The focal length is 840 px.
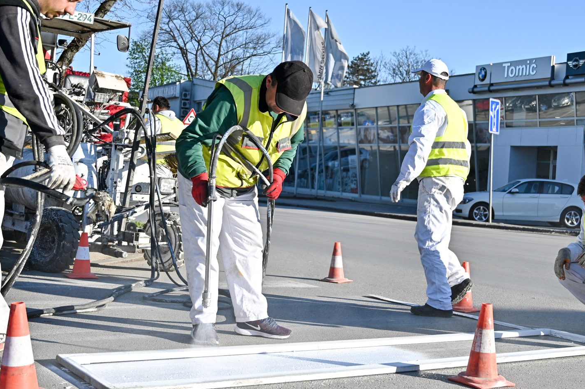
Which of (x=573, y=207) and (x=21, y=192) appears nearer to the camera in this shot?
(x=21, y=192)

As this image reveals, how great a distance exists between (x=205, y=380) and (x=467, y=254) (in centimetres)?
968

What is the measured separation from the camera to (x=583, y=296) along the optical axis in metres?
6.59

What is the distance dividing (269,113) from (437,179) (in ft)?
6.91

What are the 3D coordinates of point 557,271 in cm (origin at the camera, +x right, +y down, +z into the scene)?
(206, 61, 646)

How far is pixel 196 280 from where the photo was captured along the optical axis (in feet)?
18.9

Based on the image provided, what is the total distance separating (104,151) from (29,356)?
6.71 metres

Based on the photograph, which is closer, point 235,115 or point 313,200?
point 235,115

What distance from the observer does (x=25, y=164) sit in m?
5.23

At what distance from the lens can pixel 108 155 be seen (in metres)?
10.6

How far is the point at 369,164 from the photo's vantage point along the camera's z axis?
3829 cm

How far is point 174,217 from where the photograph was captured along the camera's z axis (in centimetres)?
943

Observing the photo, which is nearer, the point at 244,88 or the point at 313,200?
the point at 244,88

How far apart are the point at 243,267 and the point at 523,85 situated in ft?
87.5

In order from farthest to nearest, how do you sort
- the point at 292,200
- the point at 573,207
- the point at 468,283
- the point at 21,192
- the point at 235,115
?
the point at 292,200
the point at 573,207
the point at 21,192
the point at 468,283
the point at 235,115

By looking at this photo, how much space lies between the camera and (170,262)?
9217mm

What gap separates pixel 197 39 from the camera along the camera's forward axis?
194ft

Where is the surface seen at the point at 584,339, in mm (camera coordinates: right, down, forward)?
(2201, 1102, 6242)

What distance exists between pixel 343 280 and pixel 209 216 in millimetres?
4382

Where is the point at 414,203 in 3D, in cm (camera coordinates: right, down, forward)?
(468, 35, 3235)

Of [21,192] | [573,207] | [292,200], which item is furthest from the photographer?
[292,200]

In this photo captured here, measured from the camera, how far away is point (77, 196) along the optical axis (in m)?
9.80

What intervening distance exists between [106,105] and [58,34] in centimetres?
222
